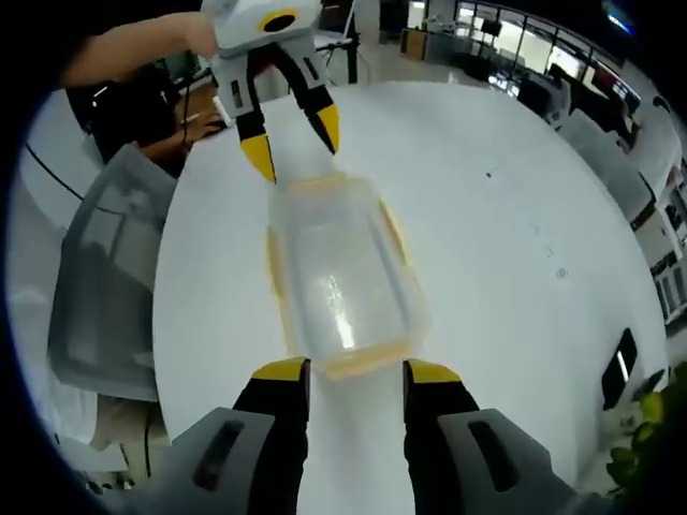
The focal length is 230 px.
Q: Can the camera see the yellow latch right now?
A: Yes.
